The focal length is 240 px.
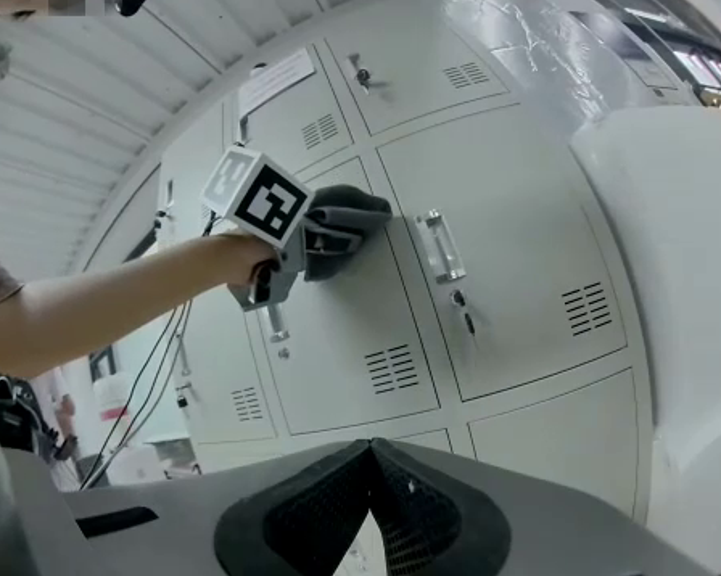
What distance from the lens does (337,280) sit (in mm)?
375

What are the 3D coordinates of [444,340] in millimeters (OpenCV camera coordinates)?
(115, 70, 314)

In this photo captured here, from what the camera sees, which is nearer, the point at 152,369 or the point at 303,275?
the point at 303,275

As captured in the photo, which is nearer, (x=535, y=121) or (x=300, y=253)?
(x=300, y=253)

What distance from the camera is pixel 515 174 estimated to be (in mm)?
313

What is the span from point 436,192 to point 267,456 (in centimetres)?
53.7

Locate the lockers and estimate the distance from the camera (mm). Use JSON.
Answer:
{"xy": [520, 267], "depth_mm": 295}

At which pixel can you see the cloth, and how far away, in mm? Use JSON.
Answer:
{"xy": [341, 218], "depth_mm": 283}

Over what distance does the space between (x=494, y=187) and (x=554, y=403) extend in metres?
0.314

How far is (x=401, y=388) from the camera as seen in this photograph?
0.320 metres

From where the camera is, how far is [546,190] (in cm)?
29.6

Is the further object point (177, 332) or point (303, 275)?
point (177, 332)

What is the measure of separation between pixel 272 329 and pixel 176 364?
317 millimetres

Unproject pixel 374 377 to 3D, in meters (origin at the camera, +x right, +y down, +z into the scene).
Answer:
(0.020, 0.129, 0.335)

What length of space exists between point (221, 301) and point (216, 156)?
37.0 centimetres

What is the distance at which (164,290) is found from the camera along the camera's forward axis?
0.684 feet

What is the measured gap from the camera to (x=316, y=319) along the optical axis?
1.239ft

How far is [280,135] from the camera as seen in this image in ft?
1.525

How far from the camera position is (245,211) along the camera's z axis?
20.0cm
